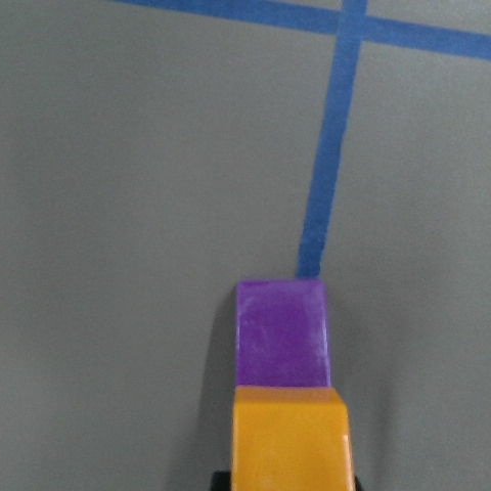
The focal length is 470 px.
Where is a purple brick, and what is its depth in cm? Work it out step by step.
Position in the image: (283, 331)
Edge pixels: (236, 333), (327, 333)
Apparent size = 327 - 236 = 91 px
True size: about 3.2 cm
Depth = focal length * true size / apparent size = 470 * 3.2 / 91 = 16.5 cm
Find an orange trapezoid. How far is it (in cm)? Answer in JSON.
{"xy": [288, 441], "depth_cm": 12.5}
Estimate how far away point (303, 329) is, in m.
0.166
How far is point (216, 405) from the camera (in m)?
0.186
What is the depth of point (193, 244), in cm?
18.8
